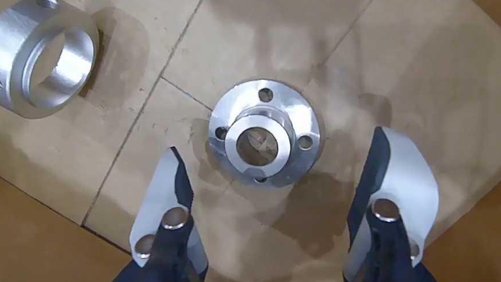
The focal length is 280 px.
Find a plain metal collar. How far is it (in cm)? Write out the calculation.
Pixel: (38, 54)
Endpoints: (9, 111), (65, 2)
Span in pixels = sqrt((65 - 9)^2 + (111 - 2)^2) = 123 px
True span ≈ 4.6 cm
Depth = focal length * true span / span in pixels = 280 * 4.6 / 123 = 10.5 cm
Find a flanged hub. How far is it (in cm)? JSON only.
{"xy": [266, 138], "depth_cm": 14.8}
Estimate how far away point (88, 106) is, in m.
0.144
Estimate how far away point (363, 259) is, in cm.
7.8
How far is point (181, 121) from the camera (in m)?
0.146
